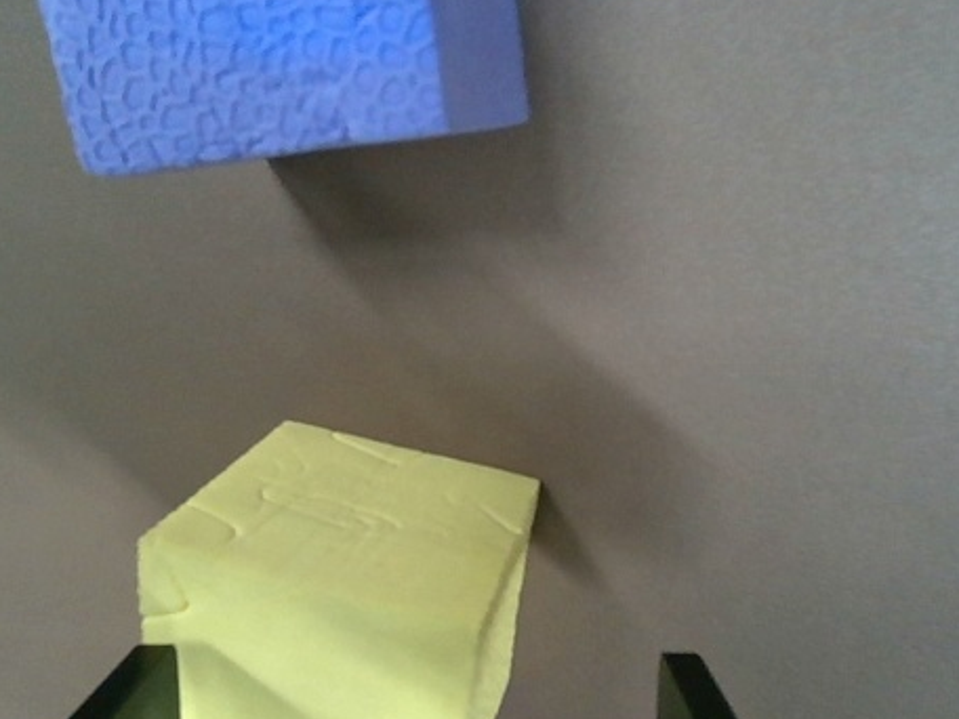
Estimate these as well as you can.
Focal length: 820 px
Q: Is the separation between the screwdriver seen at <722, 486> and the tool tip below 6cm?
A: not in view
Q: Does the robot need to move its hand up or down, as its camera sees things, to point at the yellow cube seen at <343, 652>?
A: up
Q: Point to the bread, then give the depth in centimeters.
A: not in the image
